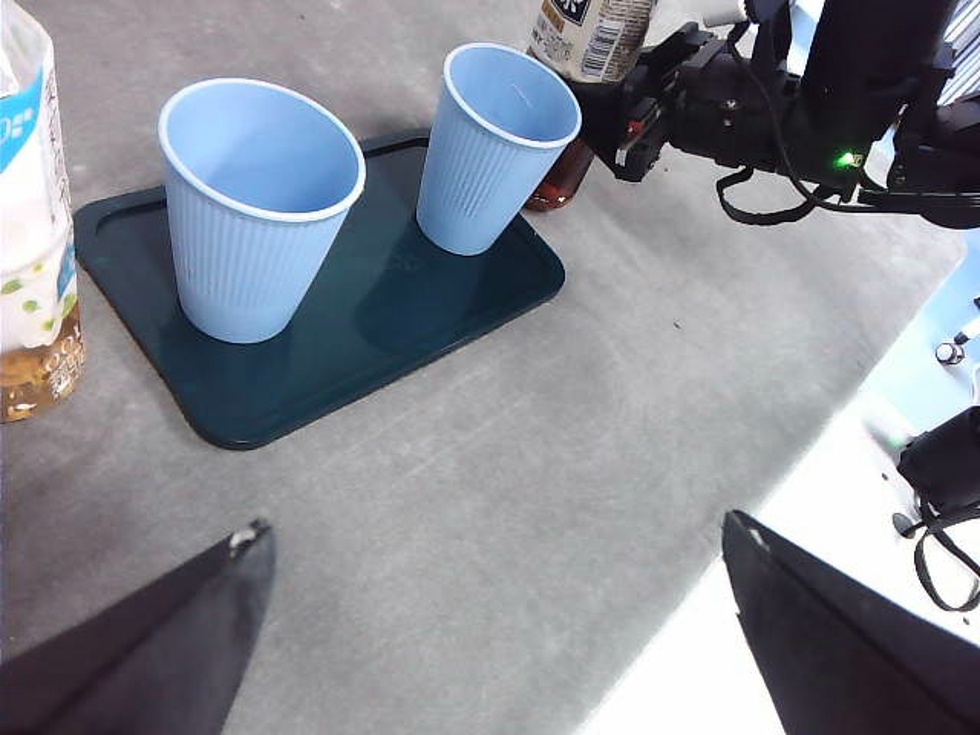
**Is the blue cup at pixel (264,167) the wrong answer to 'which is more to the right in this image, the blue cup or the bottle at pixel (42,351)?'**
no

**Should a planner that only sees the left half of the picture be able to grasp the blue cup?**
yes

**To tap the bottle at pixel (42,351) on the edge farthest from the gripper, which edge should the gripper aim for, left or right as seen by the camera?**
left

